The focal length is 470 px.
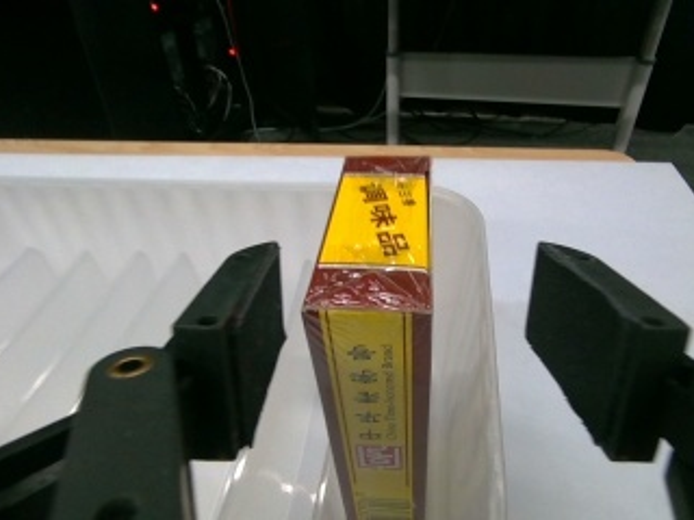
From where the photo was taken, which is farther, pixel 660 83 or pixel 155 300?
pixel 660 83

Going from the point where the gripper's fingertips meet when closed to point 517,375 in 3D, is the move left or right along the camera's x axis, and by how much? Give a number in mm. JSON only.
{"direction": "right", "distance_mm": 66}

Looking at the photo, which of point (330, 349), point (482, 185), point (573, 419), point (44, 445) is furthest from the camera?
point (482, 185)

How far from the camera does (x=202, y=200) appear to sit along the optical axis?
19.5cm

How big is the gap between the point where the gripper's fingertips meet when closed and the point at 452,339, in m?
0.098

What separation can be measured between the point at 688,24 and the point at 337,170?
1900mm

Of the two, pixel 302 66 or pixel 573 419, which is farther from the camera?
pixel 302 66

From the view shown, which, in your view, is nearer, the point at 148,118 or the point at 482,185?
the point at 482,185

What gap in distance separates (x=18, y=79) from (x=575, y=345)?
5.382ft

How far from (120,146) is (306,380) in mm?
383

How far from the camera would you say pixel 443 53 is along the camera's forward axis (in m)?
1.509

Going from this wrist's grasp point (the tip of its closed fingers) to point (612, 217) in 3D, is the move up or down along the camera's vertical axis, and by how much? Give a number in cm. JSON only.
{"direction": "up", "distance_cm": 3.4}

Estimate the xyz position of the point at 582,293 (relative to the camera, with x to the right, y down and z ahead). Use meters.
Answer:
(0.042, 0.006, 0.081)

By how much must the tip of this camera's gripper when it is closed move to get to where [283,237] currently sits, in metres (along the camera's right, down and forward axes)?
(-0.040, -0.016, 0.087)

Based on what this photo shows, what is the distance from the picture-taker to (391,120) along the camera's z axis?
5.334 feet

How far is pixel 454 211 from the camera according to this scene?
17.4 centimetres

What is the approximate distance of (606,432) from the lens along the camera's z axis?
2.97 inches

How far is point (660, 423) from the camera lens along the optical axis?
72 millimetres

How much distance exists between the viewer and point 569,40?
150.0cm

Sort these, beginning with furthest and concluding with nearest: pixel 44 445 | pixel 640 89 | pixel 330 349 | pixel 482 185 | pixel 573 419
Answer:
pixel 640 89, pixel 482 185, pixel 573 419, pixel 330 349, pixel 44 445

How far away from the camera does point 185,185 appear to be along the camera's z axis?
192 millimetres

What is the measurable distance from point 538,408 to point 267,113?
6.269 feet

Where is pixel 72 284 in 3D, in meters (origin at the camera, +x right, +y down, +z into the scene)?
(-0.125, 0.011, 0.220)

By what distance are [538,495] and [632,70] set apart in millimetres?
1671

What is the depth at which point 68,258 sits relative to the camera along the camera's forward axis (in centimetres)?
22.4

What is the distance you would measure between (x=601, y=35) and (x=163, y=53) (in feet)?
4.549

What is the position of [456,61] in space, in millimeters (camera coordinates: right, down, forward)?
(358, -647, 1518)
